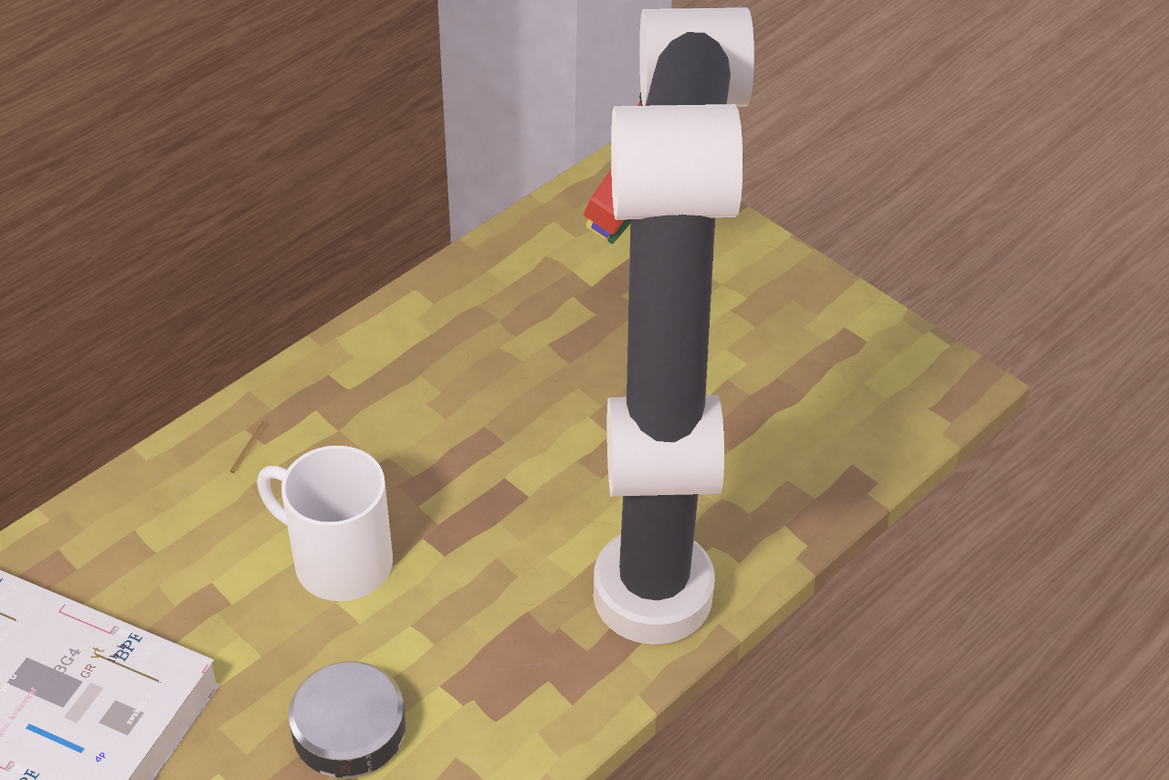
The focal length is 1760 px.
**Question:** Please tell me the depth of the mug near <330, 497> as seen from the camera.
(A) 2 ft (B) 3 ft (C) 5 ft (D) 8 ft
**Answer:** C

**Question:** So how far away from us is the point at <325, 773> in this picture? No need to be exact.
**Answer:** 4 ft

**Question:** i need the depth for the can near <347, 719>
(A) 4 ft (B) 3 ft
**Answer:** A

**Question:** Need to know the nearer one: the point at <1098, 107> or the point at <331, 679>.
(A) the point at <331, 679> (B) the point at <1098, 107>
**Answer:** A

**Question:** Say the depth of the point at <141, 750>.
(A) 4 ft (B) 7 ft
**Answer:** A

